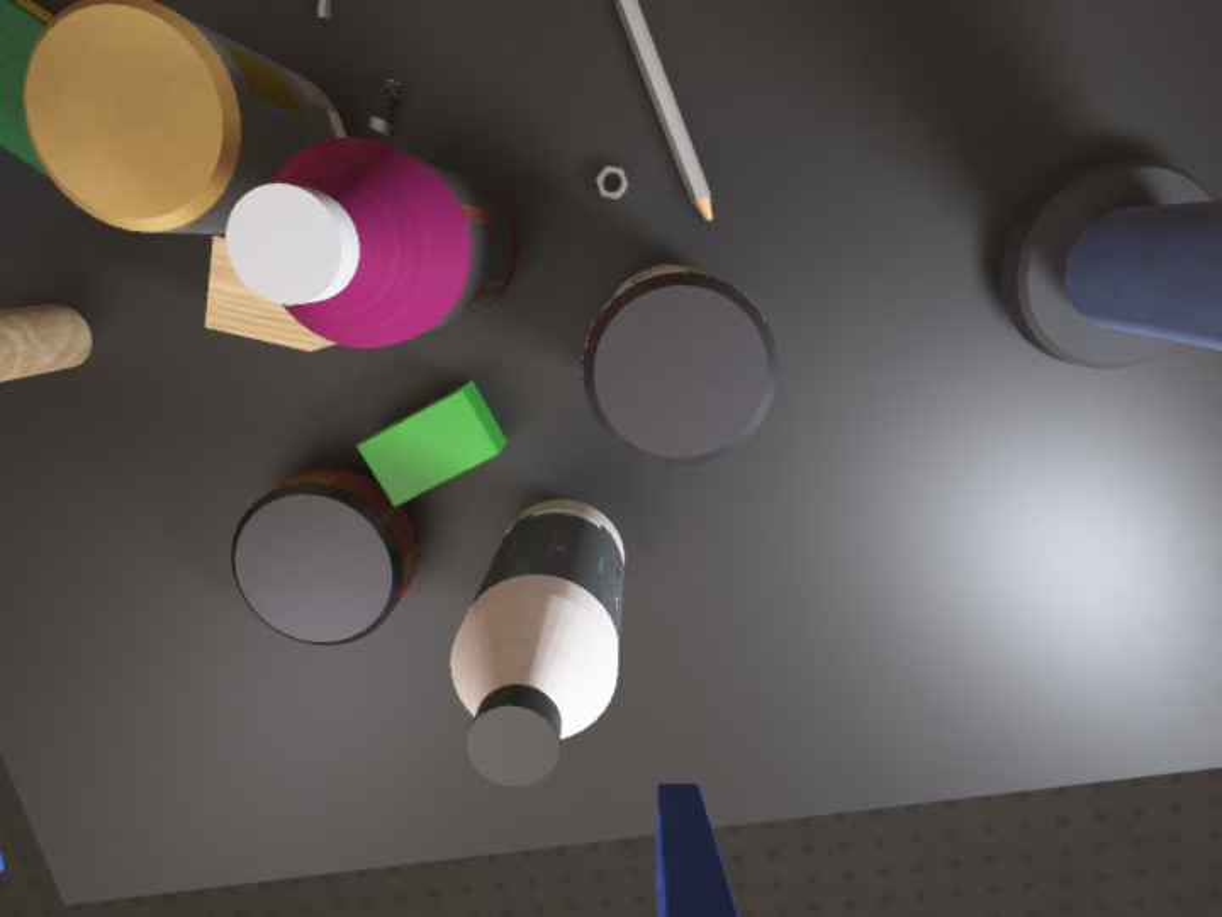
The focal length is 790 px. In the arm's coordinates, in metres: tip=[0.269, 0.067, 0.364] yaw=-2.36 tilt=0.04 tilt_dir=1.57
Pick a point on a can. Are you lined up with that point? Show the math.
Can: pixel (679, 367)
Where the gripper would land: (564, 393)
Gap right in the picture: about 0.051 m
Gap up in the picture: about 0.031 m
Picture right, in the arm's axes = (cos(yaw), sin(yaw)) = (cos(-2.36), sin(-2.36)) = (-0.710, -0.704)
Picture up, in the arm's axes = (-sin(yaw), cos(yaw)) = (0.704, -0.710)
Move = gap right * picture right + gap up * picture up = 0.051 * (-0.710, -0.704) + 0.031 * (0.704, -0.710) = (-0.014, -0.058) m
New position = tip + move = (0.269, 0.067) + (-0.014, -0.058) = (0.255, 0.009) m
Distance to move = sqrt((-0.014)^2 + (-0.058)^2) = 0.060 m
Lined up (within 0.02 m)? 0.060 >= 0.02, so no
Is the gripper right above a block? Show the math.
Block: pixel (433, 444)
Where the gripper would land: (564, 393)
Gap right in the picture: about -0.060 m
Gap up in the picture: about -0.021 m
Picture right, in the arm's axes = (cos(yaw), sin(yaw)) = (cos(-2.36), sin(-2.36)) = (-0.710, -0.704)
Picture up, in the arm's axes = (-sin(yaw), cos(yaw)) = (0.704, -0.710)
Move = gap right * picture right + gap up * picture up = -0.060 * (-0.710, -0.704) + (-0.021) * (0.704, -0.710) = (0.028, 0.057) m
New position = tip + move = (0.269, 0.067) + (0.028, 0.057) = (0.297, 0.124) m
Distance to move = sqrt(0.028^2 + 0.057^2) = 0.064 m
Lined up (within 0.02 m)? 0.064 >= 0.02, so no
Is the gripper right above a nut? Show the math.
Nut: pixel (623, 182)
Where the gripper would land: (564, 393)
Gap right in the picture: about 0.029 m
Gap up in the picture: about 0.098 m
Picture right, in the arm's axes = (cos(yaw), sin(yaw)) = (cos(-2.36), sin(-2.36)) = (-0.710, -0.704)
Picture up, in the arm's axes = (-sin(yaw), cos(yaw)) = (0.704, -0.710)
Move = gap right * picture right + gap up * picture up = 0.029 * (-0.710, -0.704) + 0.098 * (0.704, -0.710) = (0.048, -0.090) m
New position = tip + move = (0.269, 0.067) + (0.048, -0.090) = (0.317, -0.023) m
Distance to move = sqrt(0.048^2 + (-0.090)^2) = 0.102 m
Lined up (within 0.02 m)? 0.102 >= 0.02, so no
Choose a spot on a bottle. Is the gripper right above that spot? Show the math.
Bottle: pixel (540, 639)
Where the gripper would land: (564, 393)
Gap right in the picture: about 0.004 m
Gap up in the picture: about -0.066 m
Picture right, in the arm's axes = (cos(yaw), sin(yaw)) = (cos(-2.36), sin(-2.36)) = (-0.710, -0.704)
Picture up, in the arm's axes = (-sin(yaw), cos(yaw)) = (0.704, -0.710)
Move = gap right * picture right + gap up * picture up = 0.004 * (-0.710, -0.704) + (-0.066) * (0.704, -0.710) = (-0.049, 0.044) m
New position = tip + move = (0.269, 0.067) + (-0.049, 0.044) = (0.220, 0.111) m
Distance to move = sqrt((-0.049)^2 + 0.044^2) = 0.066 m
Lined up (within 0.02 m)? 0.066 >= 0.02, so no
